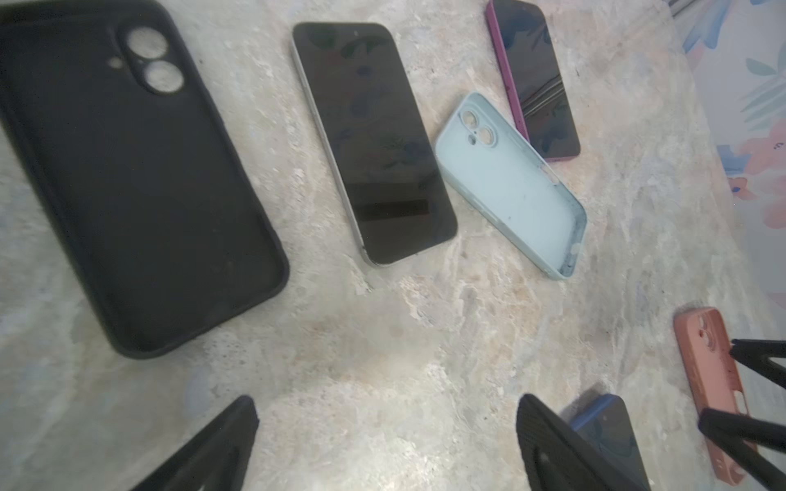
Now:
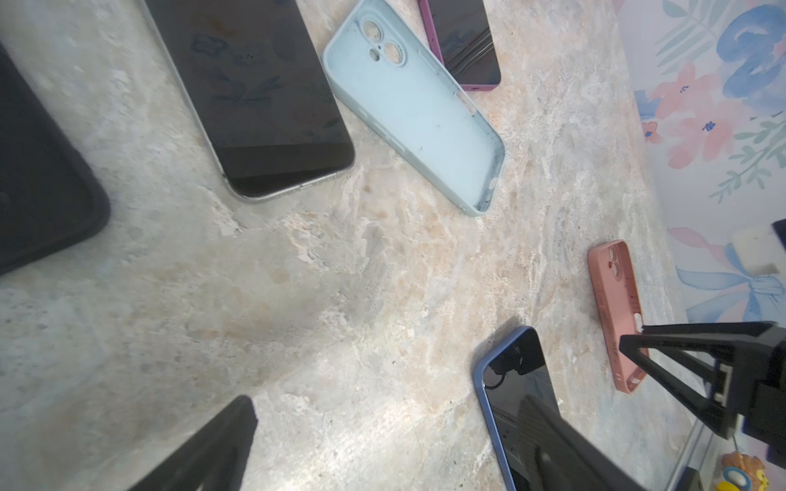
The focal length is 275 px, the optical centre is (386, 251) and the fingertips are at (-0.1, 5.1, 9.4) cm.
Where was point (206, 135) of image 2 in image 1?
[353, 215]
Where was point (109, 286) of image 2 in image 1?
[283, 333]
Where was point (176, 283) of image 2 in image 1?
[325, 332]
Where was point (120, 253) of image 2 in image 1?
[291, 307]
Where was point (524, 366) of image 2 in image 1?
[612, 438]
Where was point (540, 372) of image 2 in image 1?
[630, 447]
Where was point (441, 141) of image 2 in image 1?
[527, 210]
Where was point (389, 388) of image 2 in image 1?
[481, 444]
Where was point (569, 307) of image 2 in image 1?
[656, 377]
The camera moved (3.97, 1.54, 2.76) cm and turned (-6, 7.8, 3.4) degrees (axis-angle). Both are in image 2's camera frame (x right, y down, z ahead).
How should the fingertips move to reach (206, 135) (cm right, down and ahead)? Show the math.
Match in image 1: (353, 215)
Lens distortion: small
With the camera's turn undone = (353, 215) rotated by (6, -7.8, -3.4) degrees = (310, 187)
Shift in x = 310 − 206 = 104 px
Pixels from centre = 310 − 386 = -76 px
Depth = (focal length × move right − pixels from centre × move ahead) ÷ shift = (275 × 3.97 − (-76) × 2.76) ÷ 104 = (1091.75 − (-209.76)) ÷ 104 = 1301.51 ÷ 104 = 12.5 cm
Right of the camera ≈ -8.2 cm
Down from the camera ≈ -5.0 cm
Offset = (right, down, depth) − fingertips = (-8.2, -5.0, 12.5) − (-0.1, 5.1, 9.4) = (-8.1, -10.1, 3.1) cm
If I closed now, would that point be between the fingertips? no
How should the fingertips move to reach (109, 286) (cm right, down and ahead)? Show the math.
Match in image 1: (283, 333)
Lens distortion: small
With the camera's turn undone = (283, 333) rotated by (6, -7.8, -3.4) degrees = (246, 314)
Shift in x = 246 − 109 = 137 px
Pixels from centre = 246 − 386 = -140 px
Depth = (focal length × move right − pixels from centre × move ahead) ÷ shift = (275 × 3.97 − (-140) × 2.76) ÷ 137 = (1091.75 − (-386.4)) ÷ 137 = 1478.15 ÷ 137 = 10.8 cm
Right of the camera ≈ -10.9 cm
Down from the camera ≈ 1.2 cm
Offset = (right, down, depth) − fingertips = (-10.9, 1.2, 10.8) − (-0.1, 5.1, 9.4) = (-10.8, -3.9, 1.4) cm
If I closed now, would that point be between the fingertips? no
